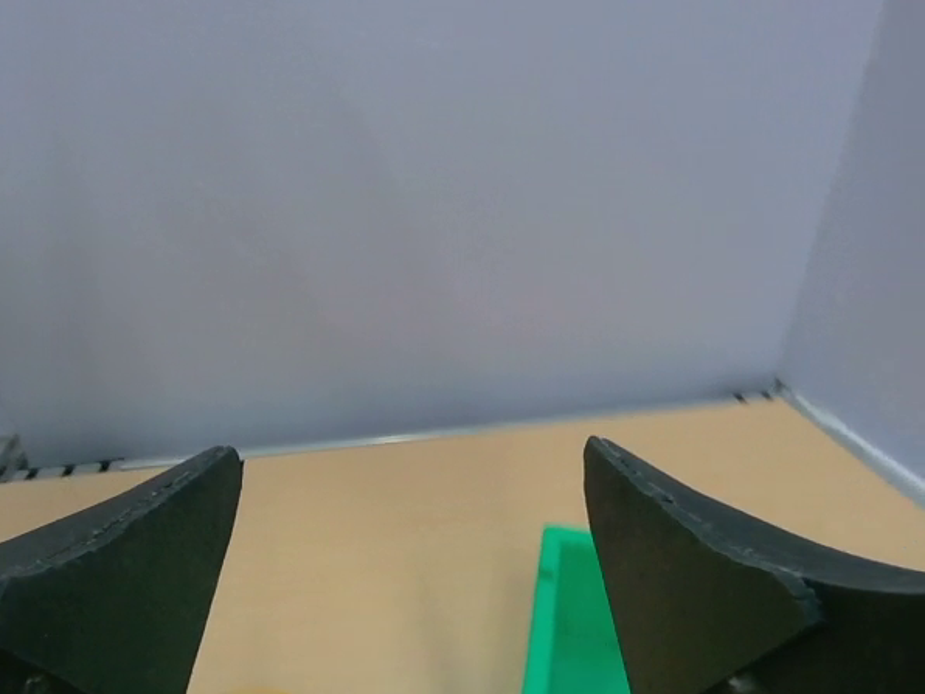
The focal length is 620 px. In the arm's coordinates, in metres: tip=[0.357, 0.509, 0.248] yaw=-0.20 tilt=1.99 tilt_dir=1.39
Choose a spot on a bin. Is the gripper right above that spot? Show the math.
Bin: at (571, 654)
Spot straight below the gripper: below the image
Gap right in the image: about 0.088 m
Gap up in the image: about 0.112 m
Image right, in the arm's axes = (cos(yaw), sin(yaw)) = (cos(-0.20), sin(-0.20)) = (0.980, -0.199)
Image up, in the arm's axes = (-sin(yaw), cos(yaw)) = (0.199, 0.980)
Move = gap right * image right + gap up * image up = 0.088 * (0.980, -0.199) + 0.112 * (0.199, 0.980) = (0.109, 0.092) m
Goal = tip + move = (0.357, 0.509) + (0.109, 0.092) = (0.466, 0.601) m
Length of the move = sqrt(0.109^2 + 0.092^2) = 0.143 m
Lined up (within 0.02 m)? 0.143 >= 0.02, so no
